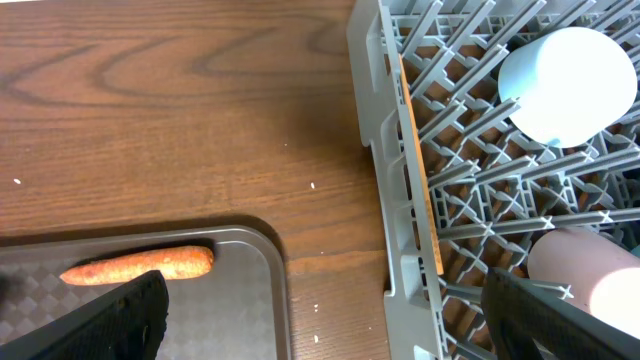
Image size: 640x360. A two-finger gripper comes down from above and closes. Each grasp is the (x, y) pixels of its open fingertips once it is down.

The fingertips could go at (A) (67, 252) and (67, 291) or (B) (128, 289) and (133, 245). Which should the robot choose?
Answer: B

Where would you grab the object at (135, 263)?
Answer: [[141, 288], [143, 241]]

